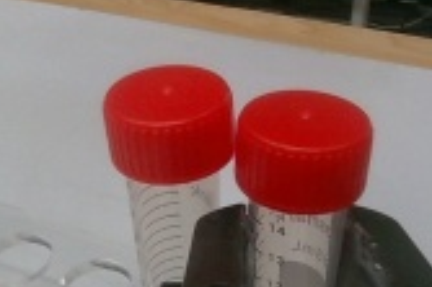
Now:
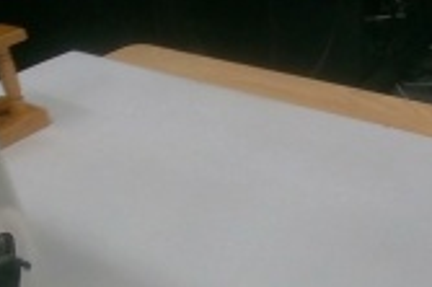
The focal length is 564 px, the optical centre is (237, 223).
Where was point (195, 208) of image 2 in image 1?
out of view
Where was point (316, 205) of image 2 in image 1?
out of view
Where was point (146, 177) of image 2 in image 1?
out of view
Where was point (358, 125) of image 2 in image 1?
[53, 9]
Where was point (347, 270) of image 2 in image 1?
out of view
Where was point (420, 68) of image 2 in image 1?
out of view
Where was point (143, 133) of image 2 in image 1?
out of view
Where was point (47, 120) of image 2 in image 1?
out of view
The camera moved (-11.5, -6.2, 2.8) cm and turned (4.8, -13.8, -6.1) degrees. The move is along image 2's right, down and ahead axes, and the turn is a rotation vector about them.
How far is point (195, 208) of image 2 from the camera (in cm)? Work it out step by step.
Match in image 1: out of view, so can't triangulate
Depth ~ 37.9 cm
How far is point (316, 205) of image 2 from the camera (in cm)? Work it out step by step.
Match in image 1: out of view, so can't triangulate
Depth ~ 37.0 cm
